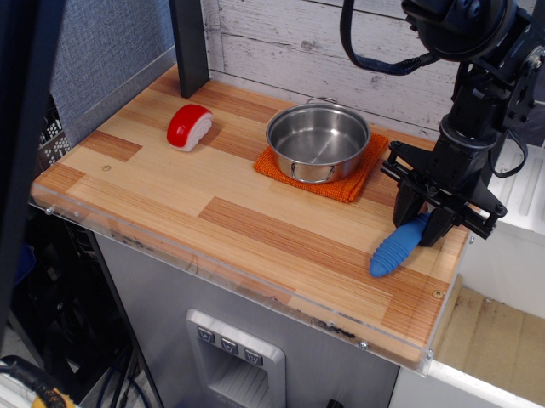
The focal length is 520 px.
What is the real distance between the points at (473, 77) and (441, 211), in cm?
10.4
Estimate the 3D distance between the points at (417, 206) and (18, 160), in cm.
36.7
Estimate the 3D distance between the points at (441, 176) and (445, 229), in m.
0.045
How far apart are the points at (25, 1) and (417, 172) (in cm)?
35.2
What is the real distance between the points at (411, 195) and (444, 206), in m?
0.027
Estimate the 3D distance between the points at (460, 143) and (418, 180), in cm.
6.3
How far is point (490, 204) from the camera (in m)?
0.387
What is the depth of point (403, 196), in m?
0.426
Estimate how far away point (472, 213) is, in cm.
40.4
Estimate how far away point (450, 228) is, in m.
0.408
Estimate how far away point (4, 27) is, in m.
0.114
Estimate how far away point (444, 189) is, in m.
0.397
